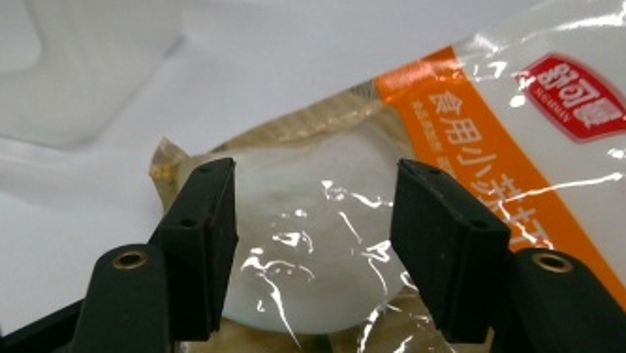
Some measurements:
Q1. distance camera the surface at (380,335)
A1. 11 cm

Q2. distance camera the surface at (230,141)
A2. 17 cm

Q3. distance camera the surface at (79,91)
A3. 19 cm

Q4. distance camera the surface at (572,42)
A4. 16 cm

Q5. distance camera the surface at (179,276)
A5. 7 cm

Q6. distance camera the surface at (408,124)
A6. 15 cm

